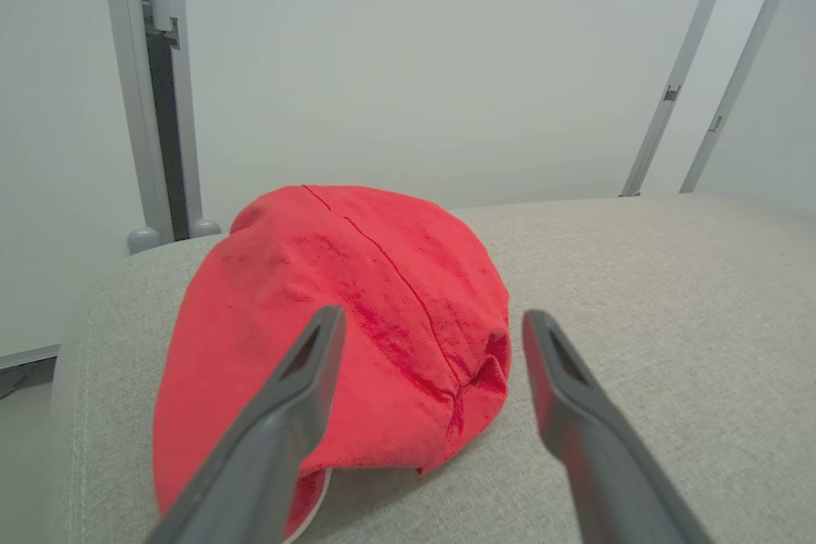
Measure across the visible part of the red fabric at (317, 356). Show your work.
Actual span ≈ 16.7 cm
Endpoints: (172, 338), (506, 380)
Span in pixels = √((506 − 172)² + (380 − 338)²) = 337 px
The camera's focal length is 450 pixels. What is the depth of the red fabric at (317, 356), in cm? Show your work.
Distance from the camera = focal length × actual span ÷ span in pixels = 450 × 16.7 ÷ 337 = 22.3 cm
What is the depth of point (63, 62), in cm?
46.7
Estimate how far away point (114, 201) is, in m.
0.567
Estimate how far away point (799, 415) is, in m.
0.298
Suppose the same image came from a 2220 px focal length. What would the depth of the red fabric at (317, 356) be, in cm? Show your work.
Distance from the camera = focal length × actual span ÷ span in pixels = 2220 × 16.7 ÷ 337 = 110.0 cm
